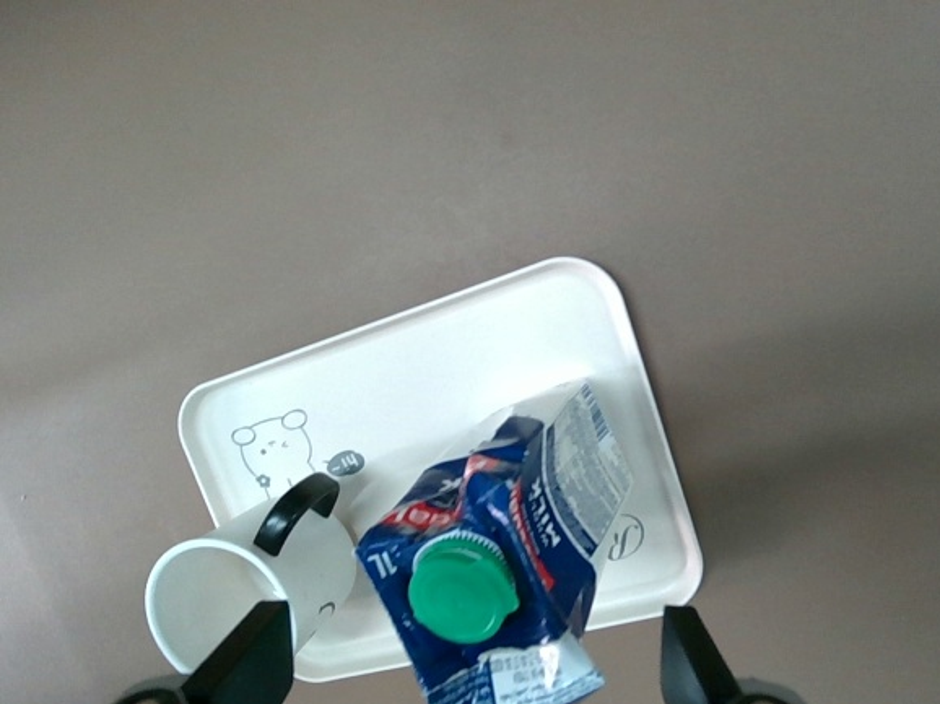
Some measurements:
**Question:** What's the approach distance from the fingertips to the cup?
**Answer:** 0.235 m

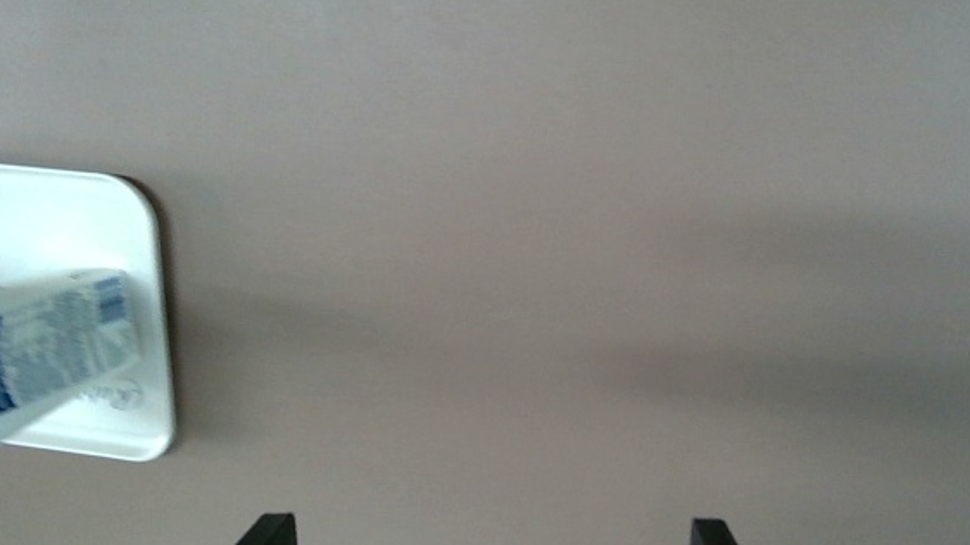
**Question:** What's the approach distance from the fingertips to the milk at <57, 344>?
**Answer:** 0.277 m

